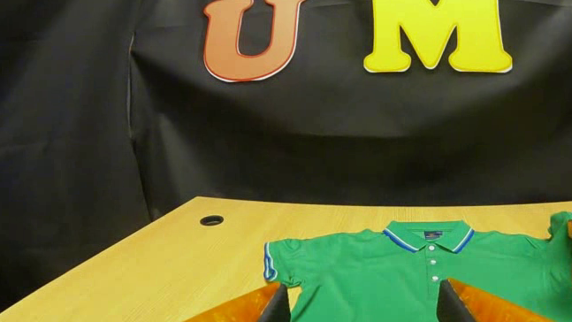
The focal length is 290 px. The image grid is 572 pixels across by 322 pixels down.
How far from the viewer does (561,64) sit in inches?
13.80

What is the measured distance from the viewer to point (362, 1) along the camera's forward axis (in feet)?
1.843

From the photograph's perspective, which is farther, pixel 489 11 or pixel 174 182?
pixel 174 182

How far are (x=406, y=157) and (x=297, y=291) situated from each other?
420 millimetres

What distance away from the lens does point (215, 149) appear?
0.792m

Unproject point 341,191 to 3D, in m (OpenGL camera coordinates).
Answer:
(0.137, -0.087, -0.691)

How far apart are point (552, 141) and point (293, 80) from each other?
647 millimetres

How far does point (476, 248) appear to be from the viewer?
0.371 m

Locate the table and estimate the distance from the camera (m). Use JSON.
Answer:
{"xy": [150, 277], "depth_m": 0.407}

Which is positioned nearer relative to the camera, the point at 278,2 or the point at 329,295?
the point at 329,295

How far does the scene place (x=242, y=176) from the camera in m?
0.783

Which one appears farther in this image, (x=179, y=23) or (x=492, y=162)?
(x=179, y=23)

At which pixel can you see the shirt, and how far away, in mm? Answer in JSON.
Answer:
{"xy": [407, 310], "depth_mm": 278}

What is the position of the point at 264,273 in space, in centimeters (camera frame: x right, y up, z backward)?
(-4.1, -19.3, -40.4)

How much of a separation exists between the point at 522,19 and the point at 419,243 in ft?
1.916

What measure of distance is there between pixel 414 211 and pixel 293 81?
44.8cm

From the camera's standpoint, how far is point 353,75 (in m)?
0.615

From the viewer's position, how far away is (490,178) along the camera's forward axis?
525mm

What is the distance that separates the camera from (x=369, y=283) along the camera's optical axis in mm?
349
